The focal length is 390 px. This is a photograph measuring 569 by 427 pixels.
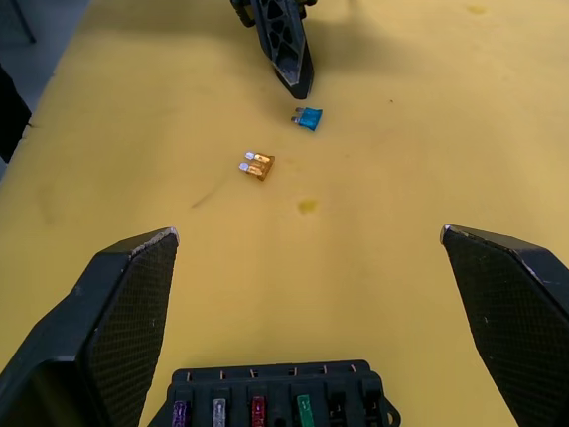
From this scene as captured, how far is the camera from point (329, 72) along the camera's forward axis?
11.67 inches

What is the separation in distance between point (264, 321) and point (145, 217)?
3.55 inches

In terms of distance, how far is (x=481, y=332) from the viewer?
0.09m

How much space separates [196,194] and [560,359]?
0.20 metres

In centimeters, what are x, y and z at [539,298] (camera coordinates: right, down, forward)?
(4.4, 1.5, 6.7)

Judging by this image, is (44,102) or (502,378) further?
(44,102)

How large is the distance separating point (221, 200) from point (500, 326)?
17.5 centimetres

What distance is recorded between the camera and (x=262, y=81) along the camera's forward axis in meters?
0.28

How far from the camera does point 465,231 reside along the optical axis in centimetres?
9.3

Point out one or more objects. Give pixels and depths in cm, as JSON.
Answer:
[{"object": "fuse box", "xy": [273, 406], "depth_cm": 15.8}]

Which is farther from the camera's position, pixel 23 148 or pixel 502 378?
pixel 23 148

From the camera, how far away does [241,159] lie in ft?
0.81

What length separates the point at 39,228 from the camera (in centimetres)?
21.0

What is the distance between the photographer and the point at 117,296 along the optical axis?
0.212 ft

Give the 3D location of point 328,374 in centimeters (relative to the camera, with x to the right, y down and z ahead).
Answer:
(1.9, 7.1, 17.1)

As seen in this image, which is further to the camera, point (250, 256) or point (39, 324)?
point (250, 256)

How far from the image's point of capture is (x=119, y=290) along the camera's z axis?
2.59 inches

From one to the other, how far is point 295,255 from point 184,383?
0.291 ft
